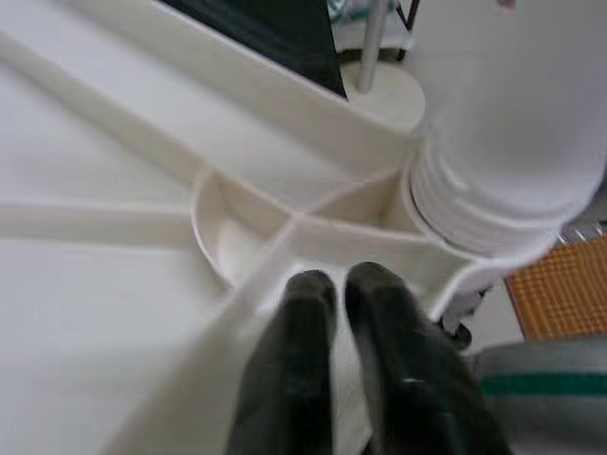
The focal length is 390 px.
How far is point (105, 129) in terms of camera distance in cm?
16.9

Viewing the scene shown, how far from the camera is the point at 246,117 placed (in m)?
0.170

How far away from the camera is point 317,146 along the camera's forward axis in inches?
6.31

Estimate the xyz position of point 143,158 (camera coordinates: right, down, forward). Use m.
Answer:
(-0.069, -0.029, 0.162)

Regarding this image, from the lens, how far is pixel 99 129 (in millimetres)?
170

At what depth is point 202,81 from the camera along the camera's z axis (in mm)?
179

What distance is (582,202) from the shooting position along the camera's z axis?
10.8 cm

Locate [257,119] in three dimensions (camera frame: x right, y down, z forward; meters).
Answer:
(-0.022, -0.047, 0.168)

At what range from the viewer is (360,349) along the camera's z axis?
0.257 feet

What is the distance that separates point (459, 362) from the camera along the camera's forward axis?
68mm

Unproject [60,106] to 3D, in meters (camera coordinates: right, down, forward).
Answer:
(-0.113, -0.055, 0.176)

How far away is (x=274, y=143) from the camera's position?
0.535 ft
